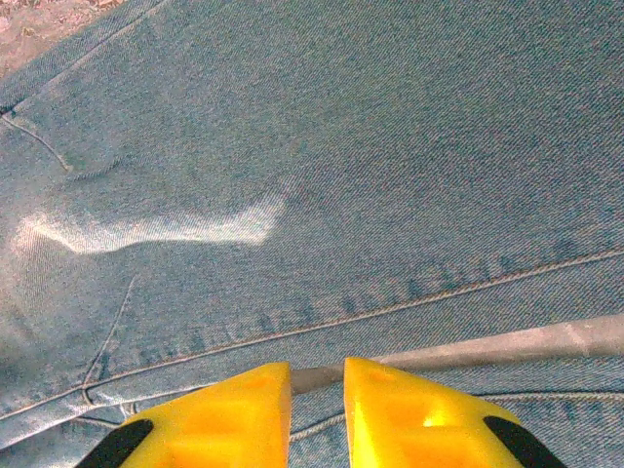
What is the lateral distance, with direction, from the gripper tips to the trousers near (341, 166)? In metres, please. Right by 0.012 metres.
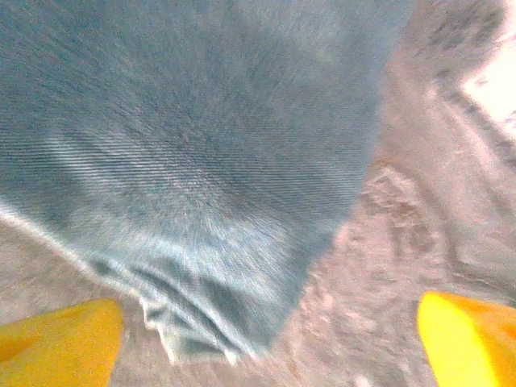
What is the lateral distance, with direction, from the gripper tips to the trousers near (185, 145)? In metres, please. Left by 0.028 metres.
